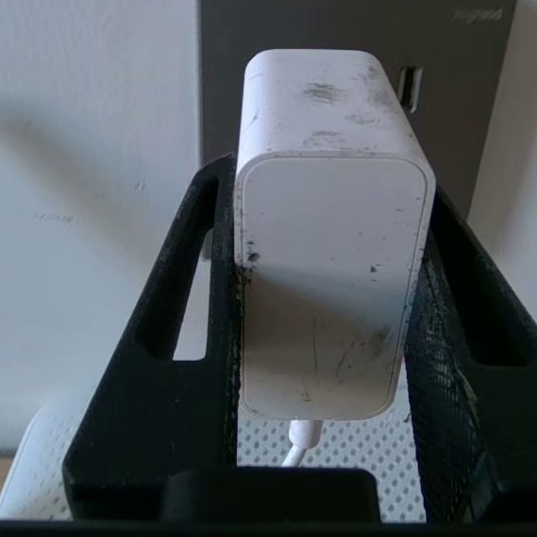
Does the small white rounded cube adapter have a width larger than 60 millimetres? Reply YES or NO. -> NO
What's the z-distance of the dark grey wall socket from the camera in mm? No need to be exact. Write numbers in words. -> one hundred seventy millimetres
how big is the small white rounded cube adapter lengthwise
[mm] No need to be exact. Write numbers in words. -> seventy-three millimetres
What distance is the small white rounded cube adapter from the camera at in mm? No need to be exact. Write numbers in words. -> ninety-two millimetres
